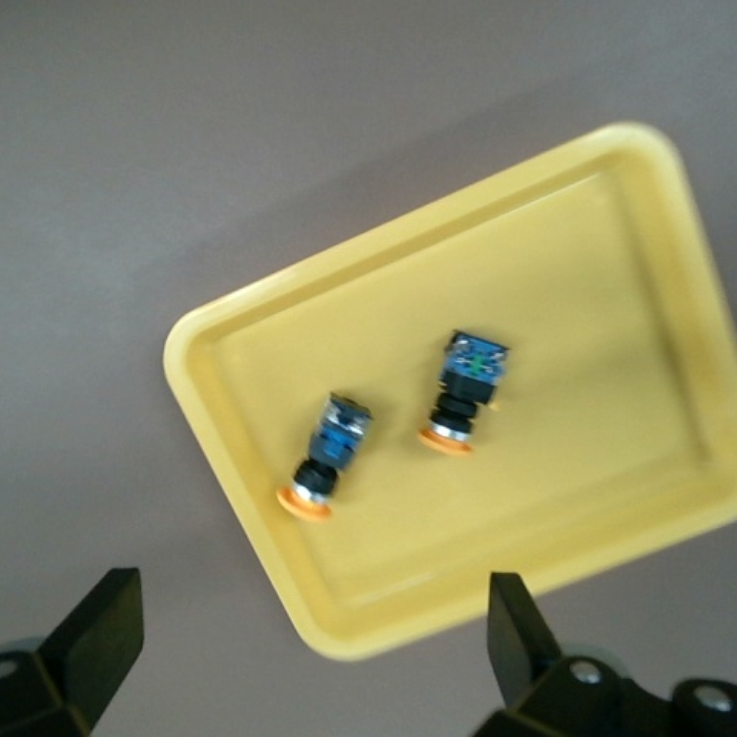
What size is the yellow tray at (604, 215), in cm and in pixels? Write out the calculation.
Real size ≈ 33.6 cm
Opposite edges: (235, 513), (724, 299)
Size in the image = √((724 − 235)² + (513 − 299)²) = 534 px
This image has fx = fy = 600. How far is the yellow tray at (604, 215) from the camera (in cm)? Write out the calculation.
Distance from the camera = focal length × real size ÷ size in the image = 600 × 33.6 ÷ 534 = 37.8 cm
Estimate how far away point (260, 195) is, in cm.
37.9
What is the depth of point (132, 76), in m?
0.366
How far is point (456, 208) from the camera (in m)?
0.349
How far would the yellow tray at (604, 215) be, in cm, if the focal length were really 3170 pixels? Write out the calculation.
Distance from the camera = focal length × real size ÷ size in the image = 3170 × 33.6 ÷ 534 = 199.5 cm
